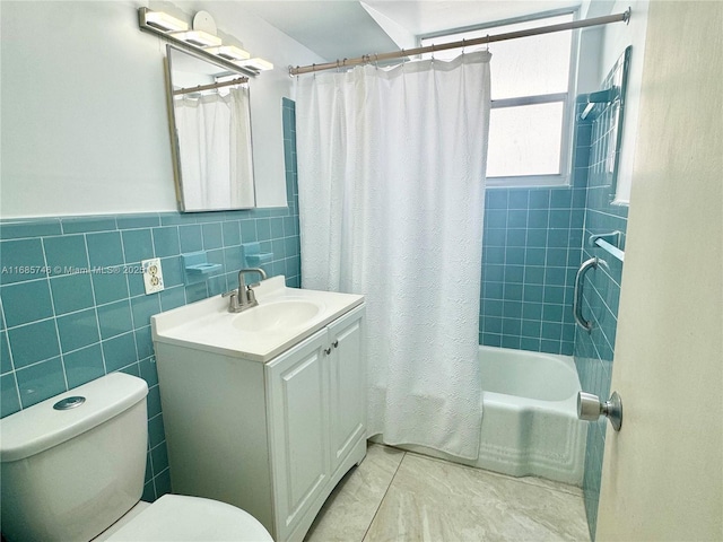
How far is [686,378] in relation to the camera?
1.41 feet

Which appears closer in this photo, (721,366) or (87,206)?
(721,366)

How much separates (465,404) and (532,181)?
4.98 ft

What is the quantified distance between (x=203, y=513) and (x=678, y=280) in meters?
1.30

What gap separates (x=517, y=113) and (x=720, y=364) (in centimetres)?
251

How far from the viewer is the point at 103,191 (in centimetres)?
130

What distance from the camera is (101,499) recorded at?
43.6 inches

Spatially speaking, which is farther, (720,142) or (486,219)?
(486,219)

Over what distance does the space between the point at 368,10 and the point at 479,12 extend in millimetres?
790

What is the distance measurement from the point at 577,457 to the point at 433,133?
1756 millimetres

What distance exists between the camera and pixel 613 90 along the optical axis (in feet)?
5.60

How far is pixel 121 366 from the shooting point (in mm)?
1359

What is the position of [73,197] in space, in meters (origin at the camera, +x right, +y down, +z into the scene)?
(-0.91, -0.23, 1.21)

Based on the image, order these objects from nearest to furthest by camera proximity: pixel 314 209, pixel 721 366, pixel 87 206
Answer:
pixel 721 366 → pixel 87 206 → pixel 314 209

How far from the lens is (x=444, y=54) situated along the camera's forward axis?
2570 mm

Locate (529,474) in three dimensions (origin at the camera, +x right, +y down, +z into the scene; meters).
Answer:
(0.87, 1.06, 1.99)

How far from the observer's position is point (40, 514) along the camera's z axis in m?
0.98

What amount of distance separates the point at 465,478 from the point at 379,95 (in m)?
2.03

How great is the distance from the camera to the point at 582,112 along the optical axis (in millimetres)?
2207

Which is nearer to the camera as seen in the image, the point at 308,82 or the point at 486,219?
the point at 308,82

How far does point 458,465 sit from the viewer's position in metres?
2.07

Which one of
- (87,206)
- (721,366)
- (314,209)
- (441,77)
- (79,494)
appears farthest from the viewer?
(314,209)

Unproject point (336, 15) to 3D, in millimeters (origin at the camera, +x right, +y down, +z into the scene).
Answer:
(-129, -1297, 1939)
